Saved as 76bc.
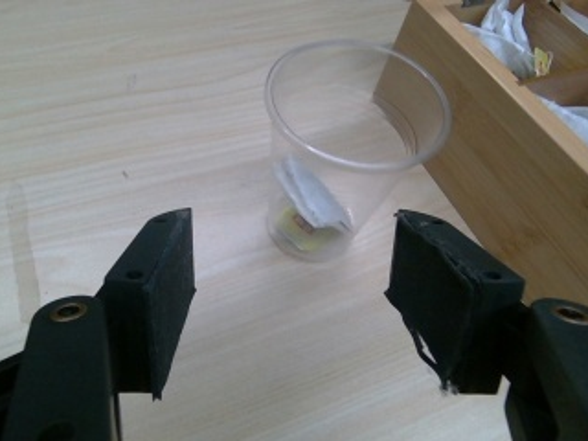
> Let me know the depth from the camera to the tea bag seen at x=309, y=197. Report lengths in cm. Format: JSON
{"result_cm": 16.0}
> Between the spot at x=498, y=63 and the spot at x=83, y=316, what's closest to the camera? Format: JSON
{"result": "spot at x=83, y=316"}
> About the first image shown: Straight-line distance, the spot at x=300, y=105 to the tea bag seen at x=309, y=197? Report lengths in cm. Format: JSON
{"result_cm": 5.2}
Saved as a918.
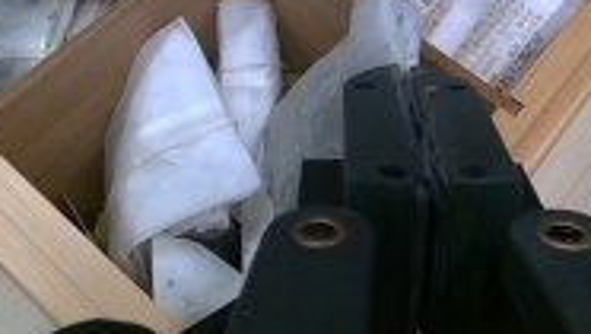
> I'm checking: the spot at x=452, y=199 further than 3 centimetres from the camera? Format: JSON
{"result": true}
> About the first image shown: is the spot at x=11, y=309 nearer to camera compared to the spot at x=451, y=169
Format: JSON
{"result": true}
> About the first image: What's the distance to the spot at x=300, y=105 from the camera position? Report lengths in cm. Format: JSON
{"result_cm": 18.6}
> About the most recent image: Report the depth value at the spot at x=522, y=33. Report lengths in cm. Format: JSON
{"result_cm": 17.2}
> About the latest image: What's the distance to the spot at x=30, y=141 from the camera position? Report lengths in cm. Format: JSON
{"result_cm": 13.7}
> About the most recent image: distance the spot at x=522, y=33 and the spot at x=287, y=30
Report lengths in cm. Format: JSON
{"result_cm": 6.2}
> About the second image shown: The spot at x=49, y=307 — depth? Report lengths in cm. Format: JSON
{"result_cm": 11.3}
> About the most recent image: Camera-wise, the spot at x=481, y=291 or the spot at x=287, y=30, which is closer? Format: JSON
{"result": "spot at x=481, y=291"}
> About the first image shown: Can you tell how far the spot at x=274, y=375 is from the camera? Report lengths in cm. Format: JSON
{"result_cm": 18.5}
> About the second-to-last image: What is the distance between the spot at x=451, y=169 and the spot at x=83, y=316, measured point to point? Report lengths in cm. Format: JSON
{"result_cm": 22.9}
